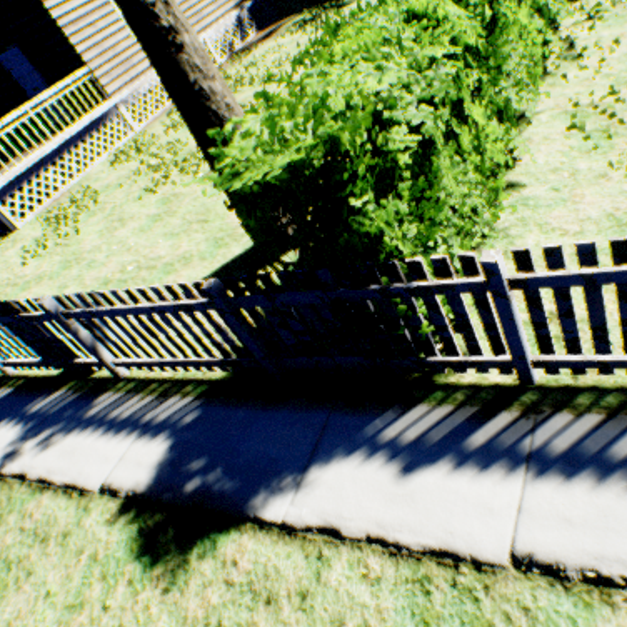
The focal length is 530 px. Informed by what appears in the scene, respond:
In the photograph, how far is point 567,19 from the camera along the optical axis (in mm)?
9383

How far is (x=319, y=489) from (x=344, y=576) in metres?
0.76

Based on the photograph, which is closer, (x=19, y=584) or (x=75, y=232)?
(x=19, y=584)

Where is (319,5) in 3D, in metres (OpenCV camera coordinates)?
(0.40, -11.52, 20.84)

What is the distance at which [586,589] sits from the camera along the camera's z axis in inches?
106

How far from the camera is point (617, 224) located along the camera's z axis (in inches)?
191

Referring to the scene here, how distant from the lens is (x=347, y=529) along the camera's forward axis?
3.75 m

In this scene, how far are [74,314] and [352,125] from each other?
4.26m

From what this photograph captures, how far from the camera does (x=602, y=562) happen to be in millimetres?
2761

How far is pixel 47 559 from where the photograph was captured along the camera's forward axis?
16.5 ft

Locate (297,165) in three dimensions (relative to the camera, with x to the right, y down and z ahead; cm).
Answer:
(-7, -91, 344)

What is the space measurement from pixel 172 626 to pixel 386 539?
1.65 m

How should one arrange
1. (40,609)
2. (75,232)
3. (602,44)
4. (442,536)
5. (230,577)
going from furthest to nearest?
1. (75,232)
2. (602,44)
3. (40,609)
4. (230,577)
5. (442,536)

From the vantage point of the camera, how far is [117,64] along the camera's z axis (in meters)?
17.4

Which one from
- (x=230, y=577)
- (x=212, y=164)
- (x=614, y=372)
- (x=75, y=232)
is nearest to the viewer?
(x=614, y=372)

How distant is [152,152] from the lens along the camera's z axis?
592 inches

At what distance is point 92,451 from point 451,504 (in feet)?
13.3

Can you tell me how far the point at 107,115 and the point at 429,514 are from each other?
55.1 feet

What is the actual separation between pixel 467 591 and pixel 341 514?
1122 millimetres

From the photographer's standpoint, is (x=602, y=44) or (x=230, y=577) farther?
(x=602, y=44)

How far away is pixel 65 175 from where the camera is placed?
1750 cm

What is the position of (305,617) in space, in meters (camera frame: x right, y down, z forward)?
(-0.03, 1.98, 3.42)

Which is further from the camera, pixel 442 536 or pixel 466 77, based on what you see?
pixel 466 77
